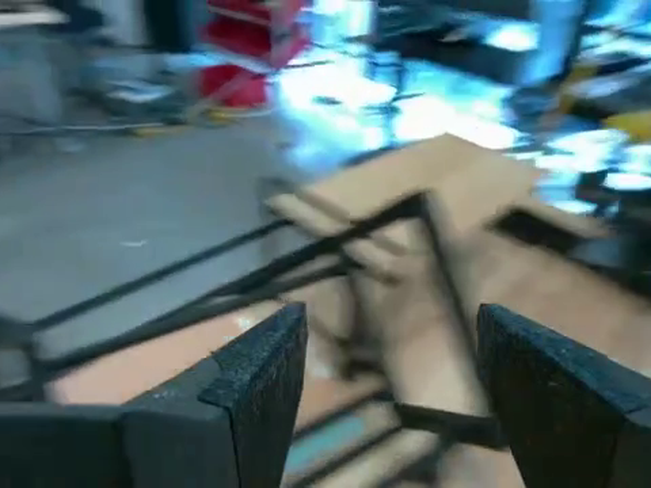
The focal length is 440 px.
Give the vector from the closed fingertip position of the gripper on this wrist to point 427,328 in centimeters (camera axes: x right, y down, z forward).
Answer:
(12.4, 9.4, 47.4)

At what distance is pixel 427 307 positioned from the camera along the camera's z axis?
0.619 meters

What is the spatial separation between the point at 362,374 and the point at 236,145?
2755 millimetres

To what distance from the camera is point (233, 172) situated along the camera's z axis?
2710 millimetres

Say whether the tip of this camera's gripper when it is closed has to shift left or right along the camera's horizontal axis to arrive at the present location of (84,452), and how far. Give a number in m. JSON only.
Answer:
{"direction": "left", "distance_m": 0.034}

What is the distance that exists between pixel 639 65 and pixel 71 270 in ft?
6.937

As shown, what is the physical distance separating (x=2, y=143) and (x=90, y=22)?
1.019 metres

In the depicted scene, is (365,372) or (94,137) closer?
(365,372)

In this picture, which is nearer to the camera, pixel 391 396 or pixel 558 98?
pixel 391 396

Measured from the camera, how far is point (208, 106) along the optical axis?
3.513 metres

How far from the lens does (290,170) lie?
2.804 metres

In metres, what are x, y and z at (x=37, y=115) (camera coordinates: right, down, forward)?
(-1.844, -0.821, 2.855)

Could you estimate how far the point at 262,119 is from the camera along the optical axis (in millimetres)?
3474

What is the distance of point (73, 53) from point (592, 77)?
3470mm

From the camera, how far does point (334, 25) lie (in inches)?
141.70

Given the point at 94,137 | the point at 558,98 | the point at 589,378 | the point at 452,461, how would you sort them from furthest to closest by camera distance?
the point at 94,137
the point at 558,98
the point at 452,461
the point at 589,378

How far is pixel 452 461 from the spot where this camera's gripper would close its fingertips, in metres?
0.399

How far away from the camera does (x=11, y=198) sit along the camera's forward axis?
2286mm

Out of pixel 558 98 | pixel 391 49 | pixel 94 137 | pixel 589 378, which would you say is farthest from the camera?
pixel 94 137

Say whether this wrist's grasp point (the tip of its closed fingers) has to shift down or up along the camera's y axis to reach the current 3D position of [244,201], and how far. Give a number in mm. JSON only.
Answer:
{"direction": "up", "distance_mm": 255}

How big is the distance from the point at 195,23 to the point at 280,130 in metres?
1.352

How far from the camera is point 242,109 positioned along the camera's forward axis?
11.939 ft

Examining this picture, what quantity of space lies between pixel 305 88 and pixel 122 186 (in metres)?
1.993

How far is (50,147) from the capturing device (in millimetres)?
2804

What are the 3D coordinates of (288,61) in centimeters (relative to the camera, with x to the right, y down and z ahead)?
(-30.9, -152.1, 367.6)

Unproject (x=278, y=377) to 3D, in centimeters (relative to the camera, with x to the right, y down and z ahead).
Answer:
(-0.9, 2.5, 8.1)

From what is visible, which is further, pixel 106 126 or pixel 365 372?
pixel 106 126
